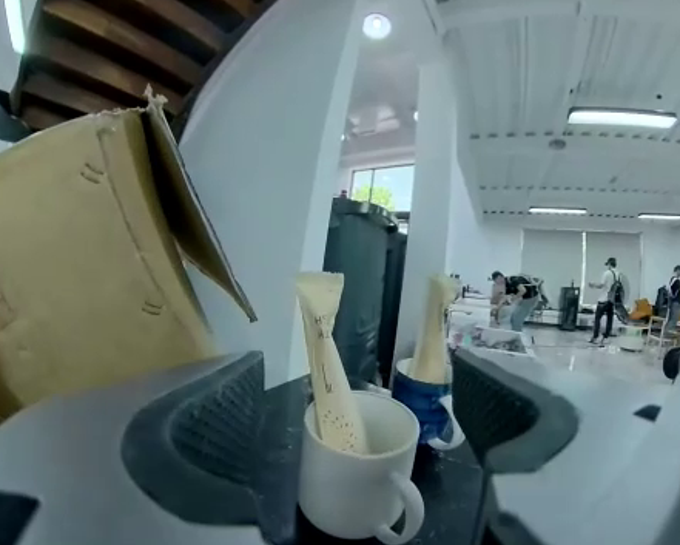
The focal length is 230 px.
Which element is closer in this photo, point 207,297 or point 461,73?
point 207,297

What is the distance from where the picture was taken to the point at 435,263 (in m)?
1.259

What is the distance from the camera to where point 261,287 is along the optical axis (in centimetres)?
76.3

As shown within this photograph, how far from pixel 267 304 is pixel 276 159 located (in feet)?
1.655

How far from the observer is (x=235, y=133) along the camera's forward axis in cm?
100.3

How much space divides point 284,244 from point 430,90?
1552 mm

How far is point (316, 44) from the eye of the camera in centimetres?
71.0

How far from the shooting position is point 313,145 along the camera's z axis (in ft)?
2.172

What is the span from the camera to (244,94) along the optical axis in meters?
1.018

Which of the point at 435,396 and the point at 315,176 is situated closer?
the point at 435,396

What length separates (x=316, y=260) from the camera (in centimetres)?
70.1

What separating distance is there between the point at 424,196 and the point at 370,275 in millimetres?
645

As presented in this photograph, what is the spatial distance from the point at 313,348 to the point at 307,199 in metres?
0.559

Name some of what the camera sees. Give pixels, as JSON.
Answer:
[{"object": "white handled cup", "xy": [353, 473]}]

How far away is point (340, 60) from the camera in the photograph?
62.7 cm

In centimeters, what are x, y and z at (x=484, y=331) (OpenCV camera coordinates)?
(75.8, 33.2, 110.3)

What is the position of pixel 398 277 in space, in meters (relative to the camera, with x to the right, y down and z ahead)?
(0.399, 0.036, 1.566)
